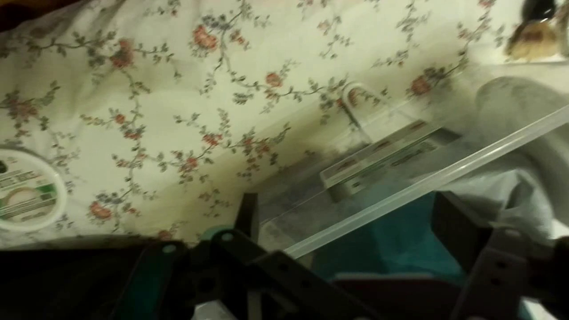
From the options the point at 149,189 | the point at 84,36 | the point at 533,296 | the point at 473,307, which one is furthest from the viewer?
the point at 149,189

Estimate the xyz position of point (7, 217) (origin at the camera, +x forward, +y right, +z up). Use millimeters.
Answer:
(506, -433, -86)

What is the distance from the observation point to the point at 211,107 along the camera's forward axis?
49.4cm

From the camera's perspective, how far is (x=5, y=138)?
1.577 feet

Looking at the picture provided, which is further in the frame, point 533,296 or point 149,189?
point 149,189

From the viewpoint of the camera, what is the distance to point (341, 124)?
1.711 ft

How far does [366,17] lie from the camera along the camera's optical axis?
0.468 metres

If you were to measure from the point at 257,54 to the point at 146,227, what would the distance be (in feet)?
1.122

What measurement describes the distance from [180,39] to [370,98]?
0.963ft

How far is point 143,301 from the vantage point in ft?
0.287

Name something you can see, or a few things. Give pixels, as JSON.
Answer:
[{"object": "clear plastic bin", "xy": [422, 185]}]

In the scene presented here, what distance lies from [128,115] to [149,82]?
60 mm

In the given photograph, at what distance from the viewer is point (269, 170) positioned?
53.8cm

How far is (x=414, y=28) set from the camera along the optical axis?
479 millimetres

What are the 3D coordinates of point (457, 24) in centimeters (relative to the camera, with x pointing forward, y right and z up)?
(48.2, 25.1, 20.3)

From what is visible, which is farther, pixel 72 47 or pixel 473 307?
pixel 72 47

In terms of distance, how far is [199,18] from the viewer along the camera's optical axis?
452 mm

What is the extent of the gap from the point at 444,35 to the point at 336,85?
0.572 ft
